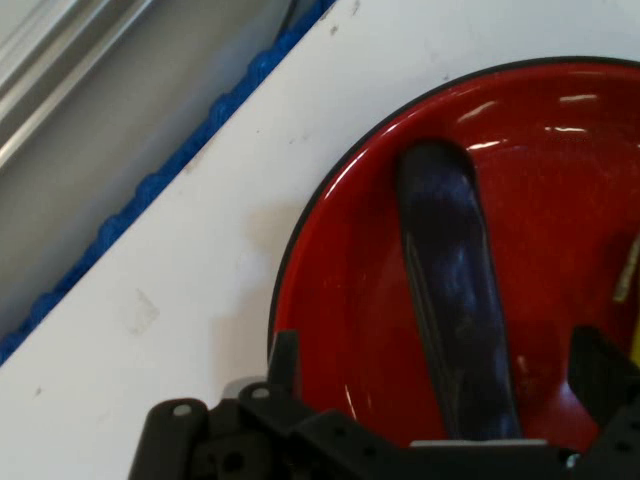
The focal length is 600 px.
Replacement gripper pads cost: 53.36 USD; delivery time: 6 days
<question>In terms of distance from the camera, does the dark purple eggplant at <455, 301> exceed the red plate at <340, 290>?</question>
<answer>no</answer>
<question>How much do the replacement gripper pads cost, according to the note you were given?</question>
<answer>53.36 USD</answer>
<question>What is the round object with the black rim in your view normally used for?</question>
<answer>It is normally used for holding or serving food.</answer>
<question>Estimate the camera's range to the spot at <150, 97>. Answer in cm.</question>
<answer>56.4</answer>
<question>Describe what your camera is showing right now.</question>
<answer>A long, dark, glossy object that looks like an eggplant lies in a red dish with a black rim on a white surface, with parts of a black gripper at the bottom.</answer>
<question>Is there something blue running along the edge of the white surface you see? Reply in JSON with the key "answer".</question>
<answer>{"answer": "yes"}</answer>
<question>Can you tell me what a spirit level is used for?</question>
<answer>A spirit level is used to check whether a surface is perfectly horizontal or vertical.</answer>
